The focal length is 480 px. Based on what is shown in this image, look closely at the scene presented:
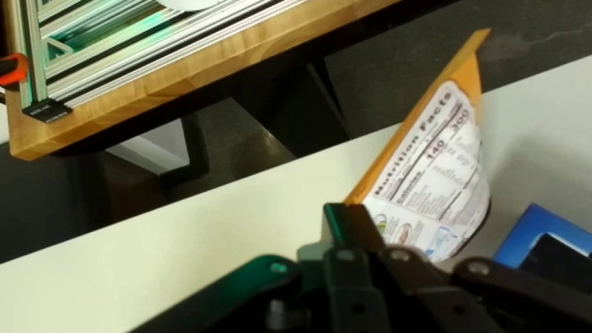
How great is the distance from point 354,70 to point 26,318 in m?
0.994

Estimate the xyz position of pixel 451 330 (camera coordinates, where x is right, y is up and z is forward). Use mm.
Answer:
(29, -31, 92)

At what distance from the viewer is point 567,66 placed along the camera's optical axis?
0.378m

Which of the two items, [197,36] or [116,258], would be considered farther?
[197,36]

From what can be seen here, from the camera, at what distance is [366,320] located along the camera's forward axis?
9.4cm

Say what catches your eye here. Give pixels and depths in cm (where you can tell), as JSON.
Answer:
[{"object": "wooden-edged robot stand", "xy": [253, 43], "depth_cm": 48.4}, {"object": "pouch", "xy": [432, 167]}]

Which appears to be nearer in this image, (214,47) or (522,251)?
(522,251)

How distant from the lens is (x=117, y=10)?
0.501 metres

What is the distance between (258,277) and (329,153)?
30.5 cm

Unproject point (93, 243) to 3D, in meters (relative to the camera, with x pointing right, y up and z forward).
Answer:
(-0.203, -0.076, 0.458)

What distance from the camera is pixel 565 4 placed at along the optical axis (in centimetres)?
116.5

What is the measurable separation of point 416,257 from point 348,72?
3.842 ft

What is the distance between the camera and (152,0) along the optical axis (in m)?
0.490

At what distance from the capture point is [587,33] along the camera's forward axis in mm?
1132

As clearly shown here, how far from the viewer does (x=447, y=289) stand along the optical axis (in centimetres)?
10.6

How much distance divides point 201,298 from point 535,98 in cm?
34.9

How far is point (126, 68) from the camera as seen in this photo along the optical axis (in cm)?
48.9

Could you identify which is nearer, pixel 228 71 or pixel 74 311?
pixel 74 311
